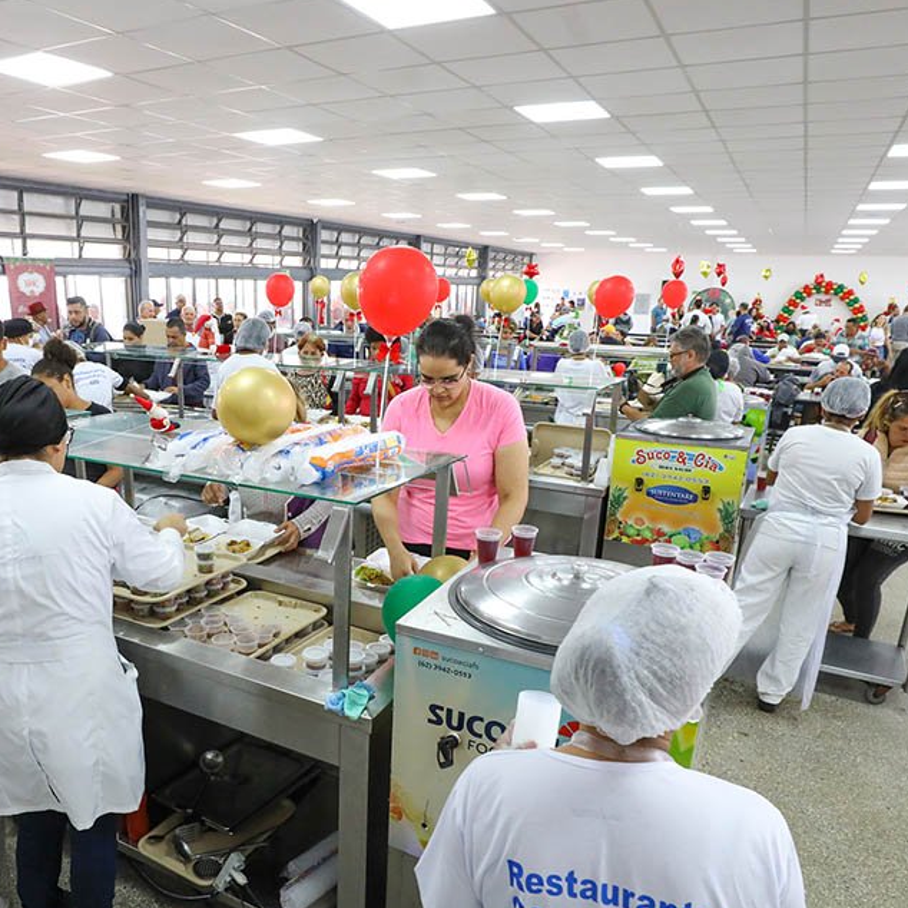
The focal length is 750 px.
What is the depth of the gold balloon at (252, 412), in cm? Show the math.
Edge pixels: (214, 410), (299, 410)
Real span ≈ 20.7 cm
Apparent span = 299 - 214 = 85 px
Depth = focal length · real span / apparent span = 750 · 20.7 / 85 = 182.6 cm
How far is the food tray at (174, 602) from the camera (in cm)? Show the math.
Edge pixels: (113, 605), (248, 587)
Real span ≈ 40.7 cm
Apparent span = √((248 - 113)² + (605 - 587)²) = 136 px
Depth = focal length · real span / apparent span = 750 · 40.7 / 136 = 224.4 cm
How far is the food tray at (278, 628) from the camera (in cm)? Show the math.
Edge pixels: (229, 646), (326, 609)
Real span ≈ 32.1 cm
Apparent span = √((326 - 229)² + (646 - 609)²) = 104 px
Depth = focal length · real span / apparent span = 750 · 32.1 / 104 = 231.5 cm
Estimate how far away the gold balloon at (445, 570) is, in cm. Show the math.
Edge pixels: (418, 568), (465, 568)
Real span ≈ 12.2 cm
Apparent span = 465 - 418 = 47 px
Depth = focal length · real span / apparent span = 750 · 12.2 / 47 = 194.7 cm
